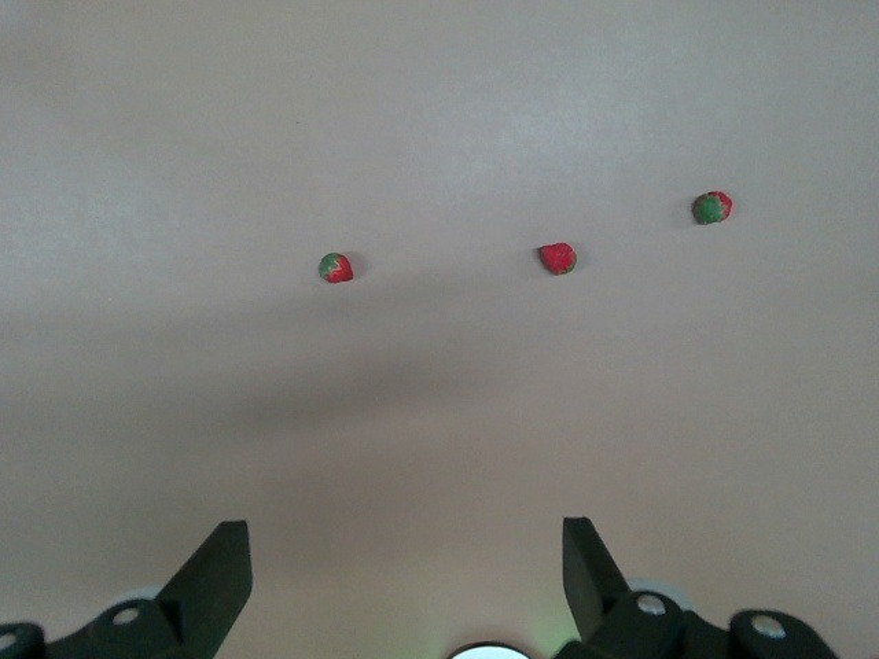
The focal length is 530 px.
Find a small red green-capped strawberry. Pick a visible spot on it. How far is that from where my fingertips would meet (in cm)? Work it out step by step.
Where the fingertips would meet: pixel (407, 525), depth ~ 16.4 cm
Small red green-capped strawberry: pixel (559, 257), depth ~ 55.3 cm
Ahead = object depth - fingertip depth = 55.3 - 16.4 = 38.9 cm
Right of the fingertips ~ 13.2 cm
Down from the fingertips ~ -13.7 cm
Distance = sqrt(ahead**2 + right**2 + down**2) = sqrt(38.9**2 + 13.2**2 + (-13.7)**2) = 43.3 cm
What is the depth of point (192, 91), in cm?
54.3
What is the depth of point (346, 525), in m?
0.660
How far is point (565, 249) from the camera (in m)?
0.554
